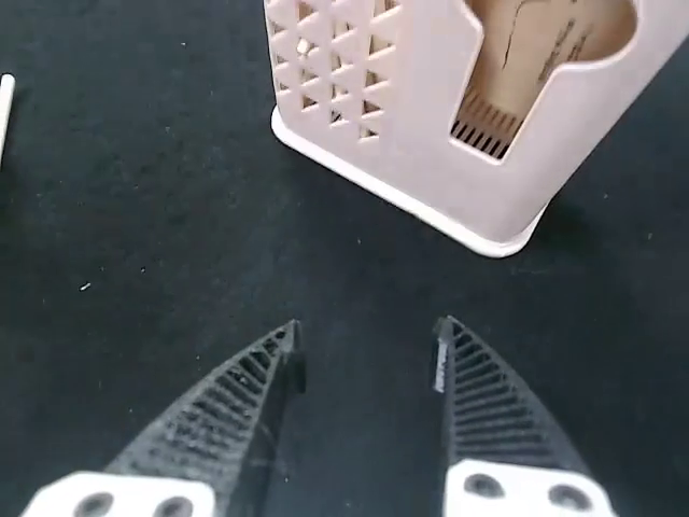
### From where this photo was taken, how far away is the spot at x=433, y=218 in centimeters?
22.7cm from the camera.

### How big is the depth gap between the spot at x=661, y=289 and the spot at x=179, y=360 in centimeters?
Estimated 3.2cm.

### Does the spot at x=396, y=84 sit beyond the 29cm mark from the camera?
no

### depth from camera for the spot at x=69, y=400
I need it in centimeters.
Close to 18.2cm.

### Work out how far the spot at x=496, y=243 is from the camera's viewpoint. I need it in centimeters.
22.3cm from the camera.

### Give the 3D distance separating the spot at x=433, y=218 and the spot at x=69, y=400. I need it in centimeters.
Straight line: 16.7cm.

